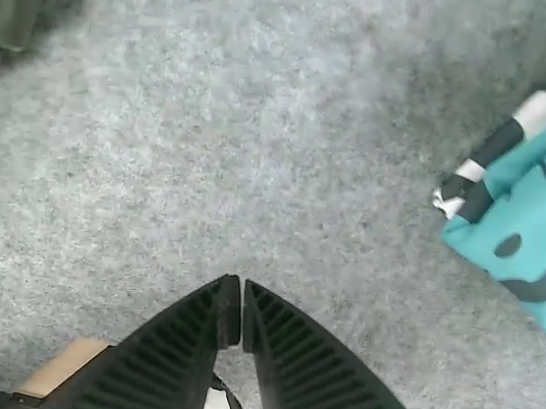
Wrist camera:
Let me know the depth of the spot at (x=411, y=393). It's about 25cm away.
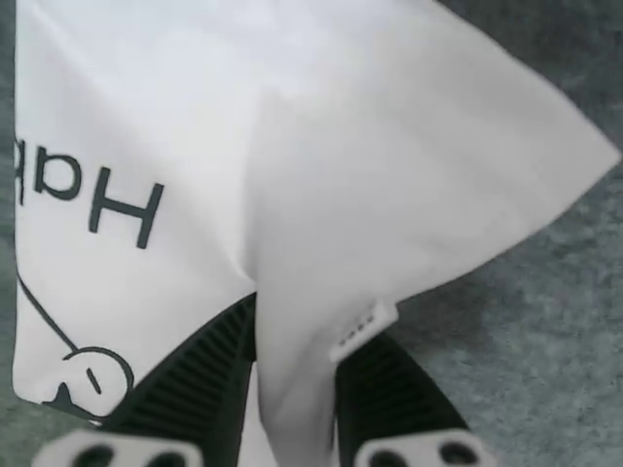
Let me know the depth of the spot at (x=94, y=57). It's about 12cm away.
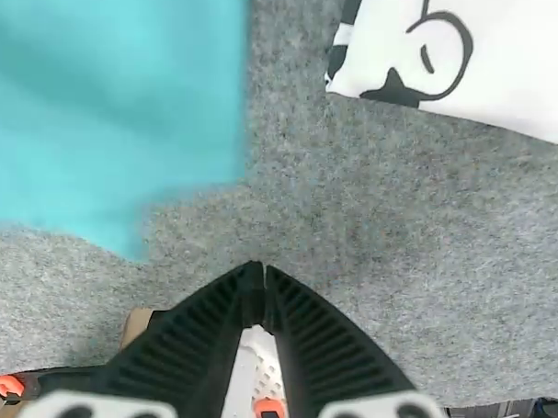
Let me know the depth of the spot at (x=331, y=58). It's about 15cm away.
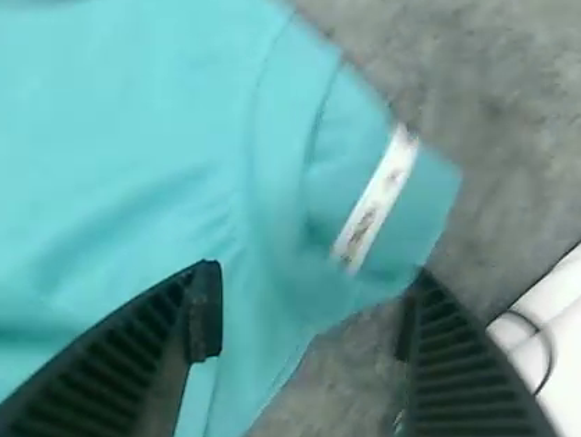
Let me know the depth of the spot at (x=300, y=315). It's about 20cm away.
